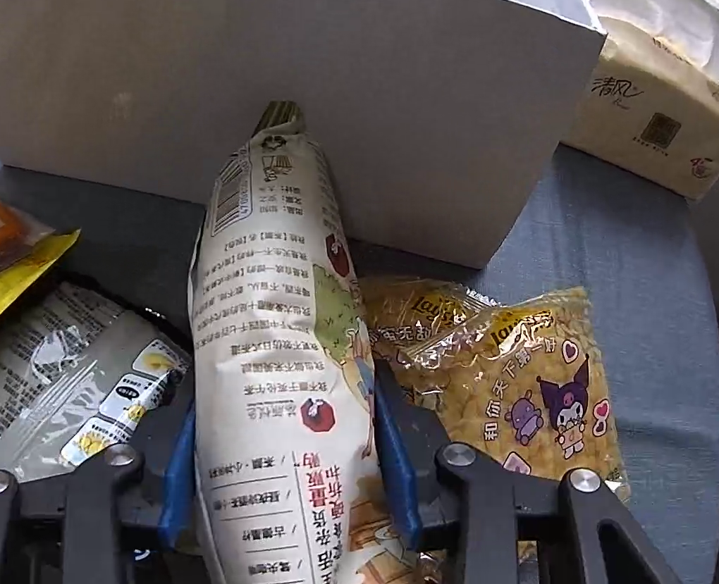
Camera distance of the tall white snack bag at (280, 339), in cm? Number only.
9.3
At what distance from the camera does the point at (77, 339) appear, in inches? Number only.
4.7
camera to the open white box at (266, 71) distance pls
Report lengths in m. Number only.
0.121
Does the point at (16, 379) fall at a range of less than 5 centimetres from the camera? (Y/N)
N
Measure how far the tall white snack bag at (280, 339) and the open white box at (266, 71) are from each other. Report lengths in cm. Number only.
8.5
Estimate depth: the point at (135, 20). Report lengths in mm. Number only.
106
